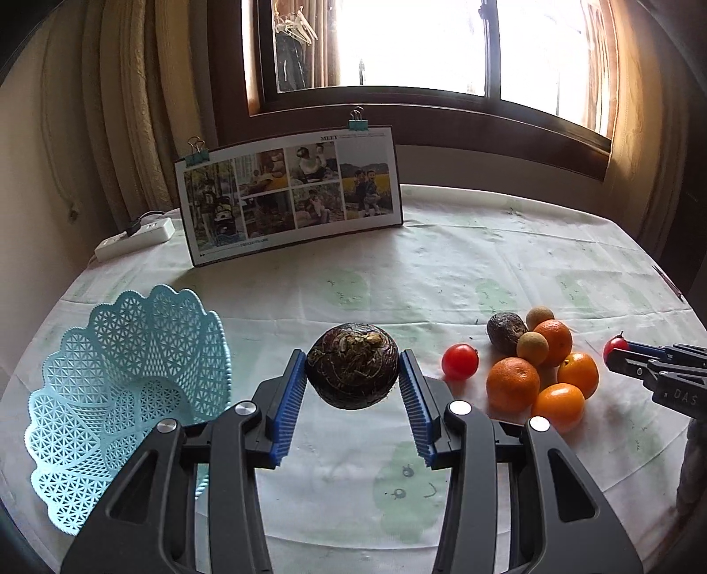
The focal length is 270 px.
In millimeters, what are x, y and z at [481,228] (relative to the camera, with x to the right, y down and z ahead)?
(193, -90, 362)

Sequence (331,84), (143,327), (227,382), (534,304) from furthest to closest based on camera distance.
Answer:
(331,84), (534,304), (143,327), (227,382)

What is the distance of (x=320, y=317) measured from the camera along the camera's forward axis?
0.791 feet

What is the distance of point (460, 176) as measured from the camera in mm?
671

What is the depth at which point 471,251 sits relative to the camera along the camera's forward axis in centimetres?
31.7

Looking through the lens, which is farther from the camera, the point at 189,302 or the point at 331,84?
the point at 331,84

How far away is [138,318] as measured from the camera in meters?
0.192

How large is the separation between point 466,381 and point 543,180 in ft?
2.597

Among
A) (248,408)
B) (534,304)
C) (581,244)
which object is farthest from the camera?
(581,244)

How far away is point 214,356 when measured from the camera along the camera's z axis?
0.541ft

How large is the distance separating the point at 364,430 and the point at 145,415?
0.172 m

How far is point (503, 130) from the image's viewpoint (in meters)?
0.585

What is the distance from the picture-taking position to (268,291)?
0.897 feet

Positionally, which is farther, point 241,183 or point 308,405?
point 241,183

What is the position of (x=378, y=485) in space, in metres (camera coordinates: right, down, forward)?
(0.016, 0.115, 0.128)

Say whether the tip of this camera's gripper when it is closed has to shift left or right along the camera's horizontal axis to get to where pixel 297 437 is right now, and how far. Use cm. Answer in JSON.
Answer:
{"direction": "left", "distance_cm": 3.5}

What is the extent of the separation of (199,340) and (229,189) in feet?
0.673

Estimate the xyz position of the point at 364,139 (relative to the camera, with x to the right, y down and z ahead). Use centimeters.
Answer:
(1.8, -19.8, 32.1)

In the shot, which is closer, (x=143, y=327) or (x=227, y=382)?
(x=227, y=382)

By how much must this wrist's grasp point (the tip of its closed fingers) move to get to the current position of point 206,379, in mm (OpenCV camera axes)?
(-104, 30, 38)

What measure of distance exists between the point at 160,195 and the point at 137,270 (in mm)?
396

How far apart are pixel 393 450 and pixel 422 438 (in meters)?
0.086

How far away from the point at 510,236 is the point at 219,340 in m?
0.386

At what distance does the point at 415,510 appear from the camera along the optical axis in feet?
0.373

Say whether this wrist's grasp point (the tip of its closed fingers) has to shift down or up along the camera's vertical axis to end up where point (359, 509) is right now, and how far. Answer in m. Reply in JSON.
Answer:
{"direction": "down", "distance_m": 0.090}

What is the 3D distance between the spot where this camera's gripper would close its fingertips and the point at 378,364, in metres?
0.024

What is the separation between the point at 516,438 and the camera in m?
0.066
